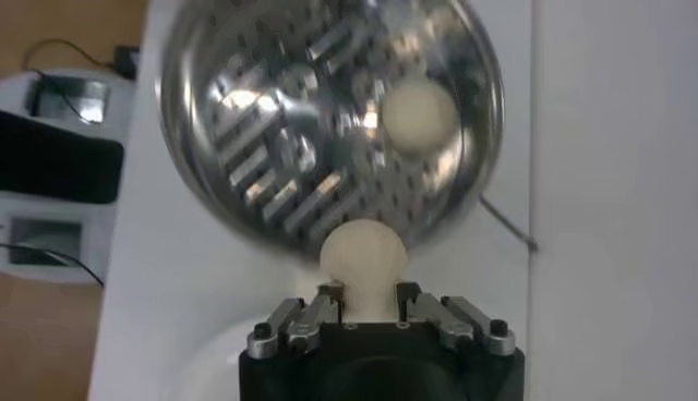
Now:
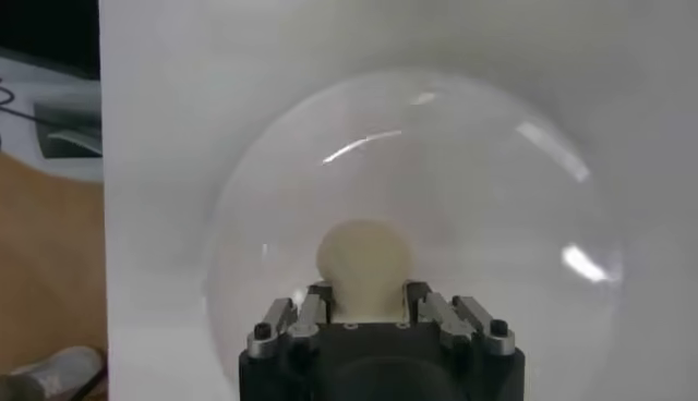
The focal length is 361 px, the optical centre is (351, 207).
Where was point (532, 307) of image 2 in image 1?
out of view
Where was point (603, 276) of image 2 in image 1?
out of view
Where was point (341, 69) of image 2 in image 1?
[249, 289]
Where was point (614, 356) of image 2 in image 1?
out of view
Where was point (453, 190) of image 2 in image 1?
hidden
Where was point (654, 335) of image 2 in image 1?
out of view
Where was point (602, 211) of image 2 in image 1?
hidden
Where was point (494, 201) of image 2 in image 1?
hidden
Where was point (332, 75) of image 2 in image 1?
[243, 293]
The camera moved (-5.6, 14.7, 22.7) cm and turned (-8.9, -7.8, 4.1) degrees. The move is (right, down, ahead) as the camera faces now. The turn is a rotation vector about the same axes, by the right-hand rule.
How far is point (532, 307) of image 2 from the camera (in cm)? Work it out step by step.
Same point in image 1: out of view, so can't triangulate
Depth ≈ 28.1 cm
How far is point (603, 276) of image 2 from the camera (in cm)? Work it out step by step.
Same point in image 1: out of view, so can't triangulate
Depth ≈ 27.9 cm
